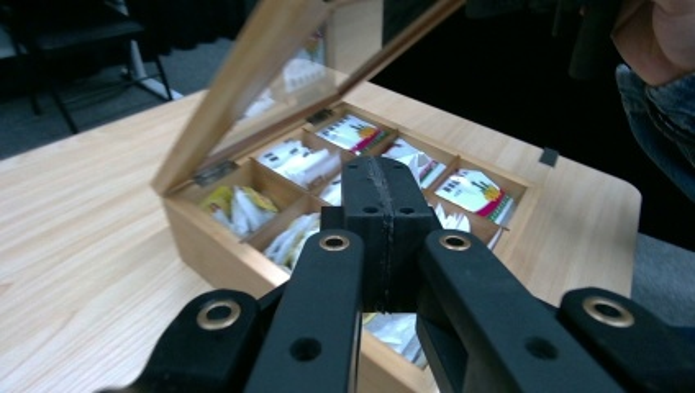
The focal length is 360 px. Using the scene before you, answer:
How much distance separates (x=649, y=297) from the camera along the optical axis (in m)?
1.14

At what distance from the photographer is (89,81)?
1.97 m

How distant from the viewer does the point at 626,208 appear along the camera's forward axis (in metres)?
0.43

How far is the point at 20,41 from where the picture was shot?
1227 mm

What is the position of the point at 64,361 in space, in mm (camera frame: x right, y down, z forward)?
(-194, 113, 243)

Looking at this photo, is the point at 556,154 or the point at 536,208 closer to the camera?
the point at 536,208

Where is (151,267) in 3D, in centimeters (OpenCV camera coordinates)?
(-16.9, 6.1, 30.5)

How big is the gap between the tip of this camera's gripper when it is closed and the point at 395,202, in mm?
16

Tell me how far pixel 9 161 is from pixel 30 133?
1565mm

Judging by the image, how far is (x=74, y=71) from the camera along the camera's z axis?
1966mm

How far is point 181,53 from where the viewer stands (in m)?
2.38

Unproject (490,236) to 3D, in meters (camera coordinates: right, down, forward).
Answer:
(0.114, 0.032, 0.282)

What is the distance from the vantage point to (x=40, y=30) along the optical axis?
133.9 centimetres

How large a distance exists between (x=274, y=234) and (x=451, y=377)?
20.3 centimetres

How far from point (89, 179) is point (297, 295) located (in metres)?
0.42

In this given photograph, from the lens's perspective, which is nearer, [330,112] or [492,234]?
[492,234]

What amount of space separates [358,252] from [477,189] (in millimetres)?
271

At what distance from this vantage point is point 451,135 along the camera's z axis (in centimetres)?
52.4

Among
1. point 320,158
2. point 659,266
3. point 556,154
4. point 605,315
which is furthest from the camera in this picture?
point 659,266

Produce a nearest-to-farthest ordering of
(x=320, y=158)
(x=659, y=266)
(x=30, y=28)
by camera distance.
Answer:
(x=320, y=158)
(x=659, y=266)
(x=30, y=28)

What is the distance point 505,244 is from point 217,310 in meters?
0.24

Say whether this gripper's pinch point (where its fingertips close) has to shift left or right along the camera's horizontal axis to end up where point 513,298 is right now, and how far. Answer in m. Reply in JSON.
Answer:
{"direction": "right", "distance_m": 0.024}

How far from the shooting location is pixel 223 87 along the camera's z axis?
6.24 inches

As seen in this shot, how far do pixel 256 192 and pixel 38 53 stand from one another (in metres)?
1.44

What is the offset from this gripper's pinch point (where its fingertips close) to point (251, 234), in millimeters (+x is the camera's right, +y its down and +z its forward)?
(-71, 31, 139)

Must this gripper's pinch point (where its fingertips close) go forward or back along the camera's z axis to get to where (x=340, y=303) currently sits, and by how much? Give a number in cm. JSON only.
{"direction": "back", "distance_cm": 4.6}

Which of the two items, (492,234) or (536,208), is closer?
(492,234)
